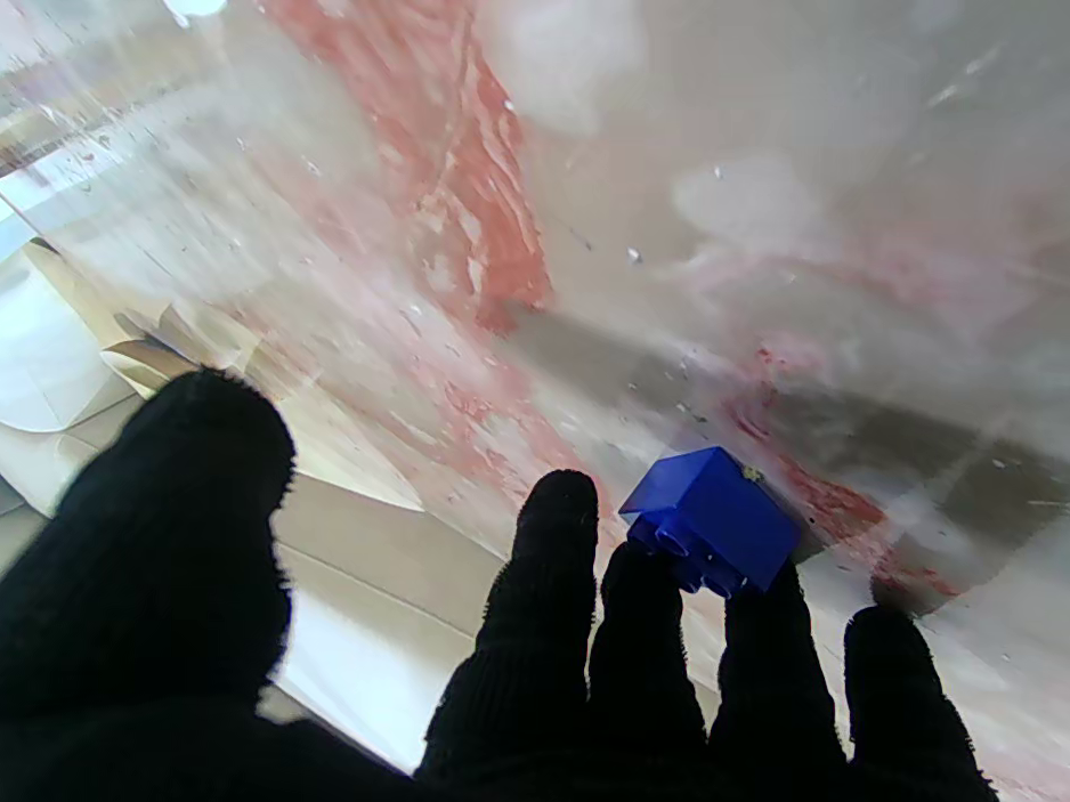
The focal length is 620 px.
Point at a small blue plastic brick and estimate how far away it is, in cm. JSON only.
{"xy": [712, 519], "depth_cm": 13.7}
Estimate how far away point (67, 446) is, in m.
0.55
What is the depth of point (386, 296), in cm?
20.1
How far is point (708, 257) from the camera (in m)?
0.11
